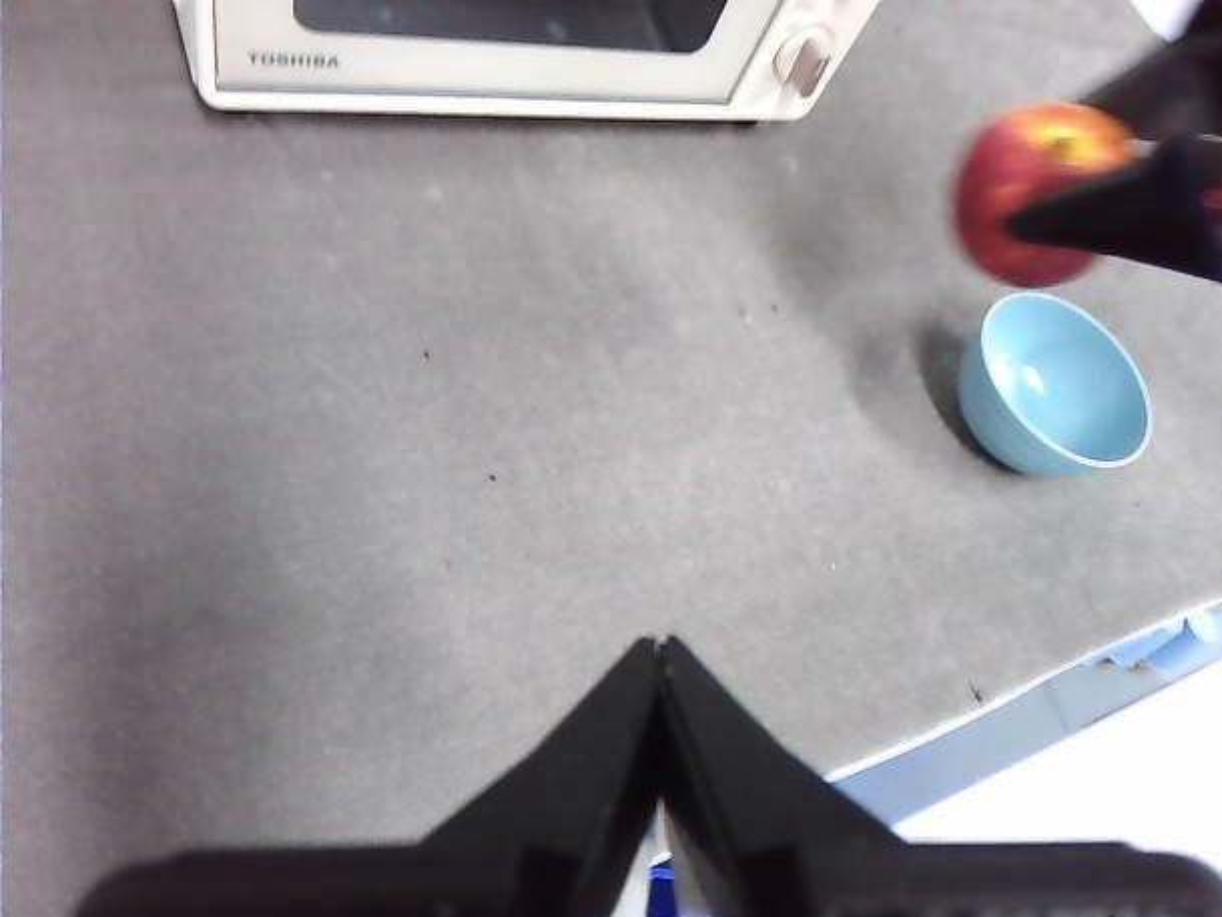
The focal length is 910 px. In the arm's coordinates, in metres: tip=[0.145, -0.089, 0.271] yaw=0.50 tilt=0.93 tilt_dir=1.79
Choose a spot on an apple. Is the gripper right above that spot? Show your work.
Apple: at (1036, 149)
Going straight down, the gripper lands at: (415, 900)
Gap right in the picture ~ 0.187 m
Gap up in the picture ~ 0.260 m
Picture right, in the arm's axes = (cos(yaw), sin(yaw)) = (cos(0.50), sin(0.50)) = (0.878, 0.479)
Picture up, in the arm's axes = (-sin(yaw), cos(yaw)) = (-0.479, 0.878)
Move = gap right * picture right + gap up * picture up = 0.187 * (0.878, 0.479) + 0.260 * (-0.479, 0.878) = (0.040, 0.318) m
New position = tip + move = (0.145, -0.089) + (0.040, 0.318) = (0.185, 0.229) m
Length of the move = sqrt(0.040**2 + 0.318**2) = 0.321 m
Lined up (within 0.02 m)? 0.321 >= 0.02, so no
